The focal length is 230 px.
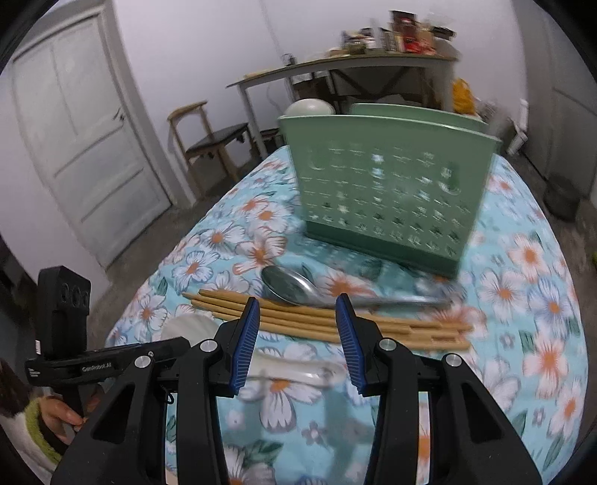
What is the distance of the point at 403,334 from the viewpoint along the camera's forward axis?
0.518 ft

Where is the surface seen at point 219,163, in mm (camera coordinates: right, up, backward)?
(-625, 681, -1718)

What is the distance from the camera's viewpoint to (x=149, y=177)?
1.475 meters

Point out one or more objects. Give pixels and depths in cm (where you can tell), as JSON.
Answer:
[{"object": "walls", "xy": [194, 49]}, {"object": "wooden chair", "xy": [209, 142], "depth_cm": 127.8}, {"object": "long table", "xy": [336, 67], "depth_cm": 78.8}, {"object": "floor", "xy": [179, 224], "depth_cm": 143.7}, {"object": "panelled white door", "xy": [78, 123]}]

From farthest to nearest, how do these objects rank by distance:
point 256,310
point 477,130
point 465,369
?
point 477,130 → point 256,310 → point 465,369

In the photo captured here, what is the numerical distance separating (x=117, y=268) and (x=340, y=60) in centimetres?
184.1

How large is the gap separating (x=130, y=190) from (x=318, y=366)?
71.96 inches

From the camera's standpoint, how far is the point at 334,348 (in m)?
0.168

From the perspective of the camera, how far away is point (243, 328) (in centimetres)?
9.1

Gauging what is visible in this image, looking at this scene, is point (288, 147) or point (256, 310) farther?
point (288, 147)

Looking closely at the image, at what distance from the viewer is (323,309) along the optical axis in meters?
0.191

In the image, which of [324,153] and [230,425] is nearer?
[230,425]

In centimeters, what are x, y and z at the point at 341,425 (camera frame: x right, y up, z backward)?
(3.2, -12.3, -12.1)

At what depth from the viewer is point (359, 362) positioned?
7.4cm

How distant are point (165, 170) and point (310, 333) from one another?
5.723 ft

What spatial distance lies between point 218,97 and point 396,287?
6.387 feet

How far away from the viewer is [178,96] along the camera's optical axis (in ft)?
4.002

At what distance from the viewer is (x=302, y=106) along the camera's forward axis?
0.746 feet
